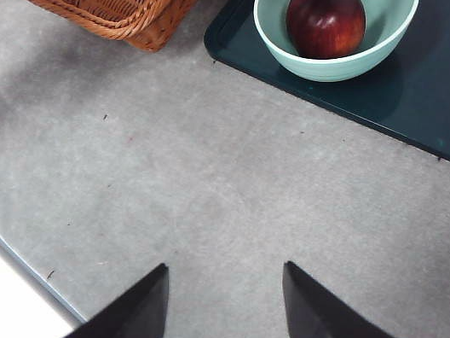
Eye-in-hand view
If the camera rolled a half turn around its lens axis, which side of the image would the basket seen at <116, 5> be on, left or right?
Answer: right
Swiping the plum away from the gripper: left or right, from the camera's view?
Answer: right
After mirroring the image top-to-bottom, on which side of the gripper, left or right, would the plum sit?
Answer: right
